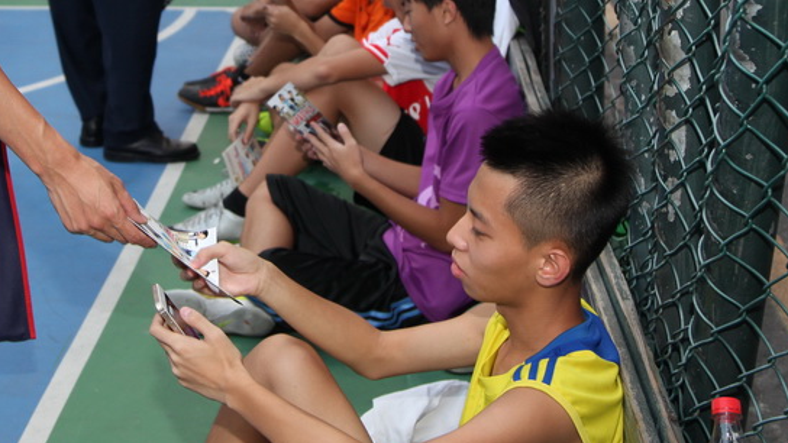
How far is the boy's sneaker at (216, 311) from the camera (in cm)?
429.7
